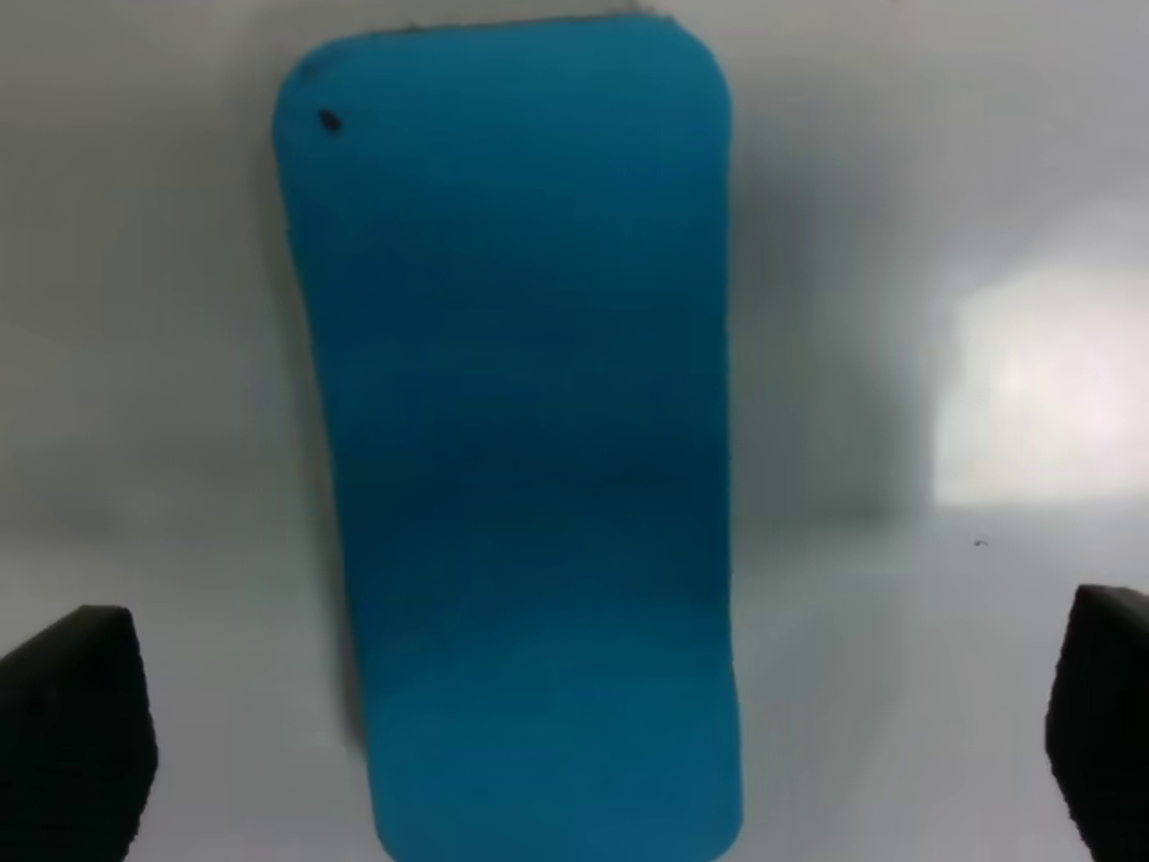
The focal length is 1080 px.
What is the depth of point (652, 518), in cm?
13.1
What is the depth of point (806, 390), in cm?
13.3
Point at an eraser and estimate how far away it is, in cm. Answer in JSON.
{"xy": [521, 448], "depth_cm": 12.9}
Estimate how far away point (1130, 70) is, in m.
0.121
